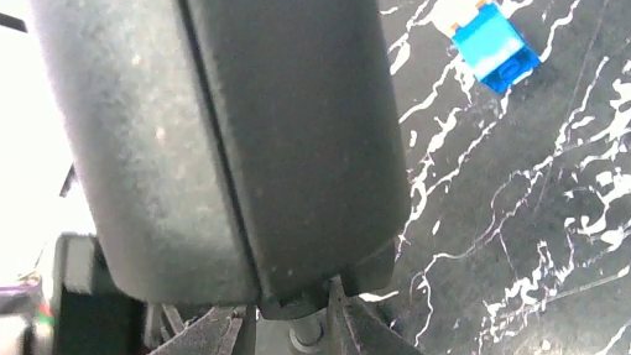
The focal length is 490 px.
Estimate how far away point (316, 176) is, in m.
0.079
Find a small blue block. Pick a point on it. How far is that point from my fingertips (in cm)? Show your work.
Where the fingertips would meet: at (292, 287), depth ~ 14.9 cm
Small blue block: at (499, 56), depth ~ 28.8 cm
Ahead = object depth - fingertip depth = 28.8 - 14.9 = 13.9 cm
Right of the fingertips ~ 12.2 cm
Down from the fingertips ~ -11.9 cm
Straight-line distance = sqrt(ahead**2 + right**2 + down**2) = sqrt(13.9**2 + 12.2**2 + (-11.9)**2) = 22.0 cm
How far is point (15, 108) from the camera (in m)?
0.653
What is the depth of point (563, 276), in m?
0.287
